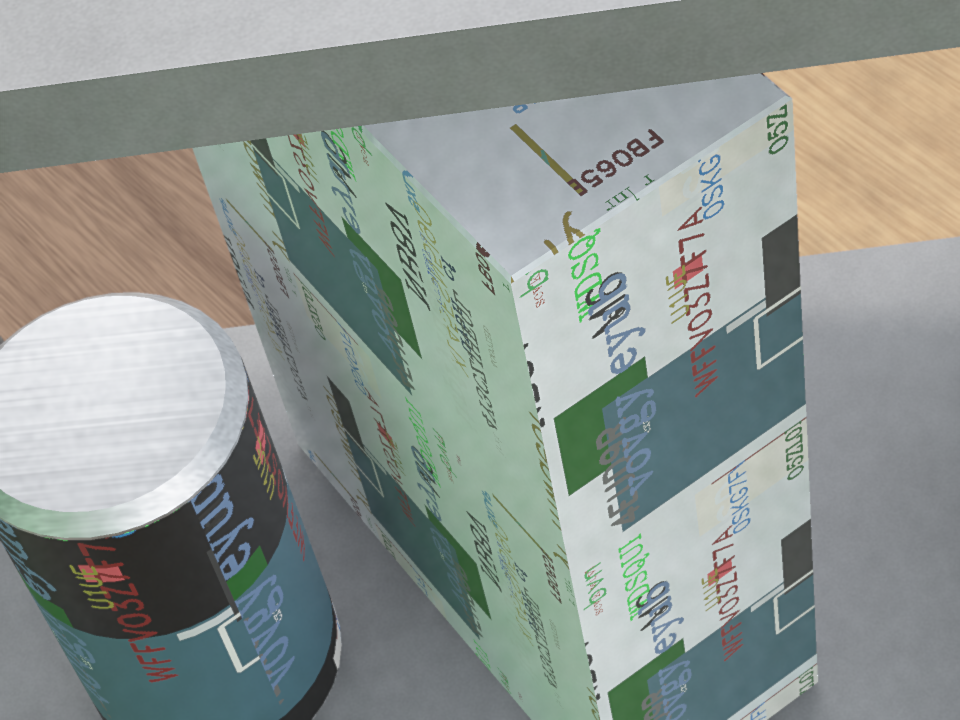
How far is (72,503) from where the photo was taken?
0.506 metres

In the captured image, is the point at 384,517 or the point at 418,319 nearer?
the point at 418,319

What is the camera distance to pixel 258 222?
540mm

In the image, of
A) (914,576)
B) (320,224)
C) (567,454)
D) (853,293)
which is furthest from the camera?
(853,293)

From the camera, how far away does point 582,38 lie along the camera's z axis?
1.086ft

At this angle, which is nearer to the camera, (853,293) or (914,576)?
(914,576)

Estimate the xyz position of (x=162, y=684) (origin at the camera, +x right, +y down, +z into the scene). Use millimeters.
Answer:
(-75, 77, 558)

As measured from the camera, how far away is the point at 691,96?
0.420 metres

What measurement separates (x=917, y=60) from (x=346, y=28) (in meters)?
2.105

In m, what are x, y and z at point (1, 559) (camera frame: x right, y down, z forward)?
(-0.131, 0.055, 0.648)

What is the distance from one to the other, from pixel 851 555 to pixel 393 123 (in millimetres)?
237

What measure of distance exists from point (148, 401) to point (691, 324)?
13.5 cm

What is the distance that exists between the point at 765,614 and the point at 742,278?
0.417 ft

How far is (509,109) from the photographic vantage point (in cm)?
42.4

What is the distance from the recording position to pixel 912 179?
228.3cm

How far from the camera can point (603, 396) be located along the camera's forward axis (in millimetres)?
443

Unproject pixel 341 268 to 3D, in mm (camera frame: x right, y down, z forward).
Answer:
(-29, -19, 498)

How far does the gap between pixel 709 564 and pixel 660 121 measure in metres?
0.131

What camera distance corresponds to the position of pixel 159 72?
33.2 centimetres

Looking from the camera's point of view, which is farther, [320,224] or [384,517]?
[384,517]

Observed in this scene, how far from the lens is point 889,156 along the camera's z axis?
230.3 centimetres

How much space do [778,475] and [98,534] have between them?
0.479ft

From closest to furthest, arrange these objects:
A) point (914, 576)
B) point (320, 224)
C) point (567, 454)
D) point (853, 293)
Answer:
1. point (567, 454)
2. point (320, 224)
3. point (914, 576)
4. point (853, 293)
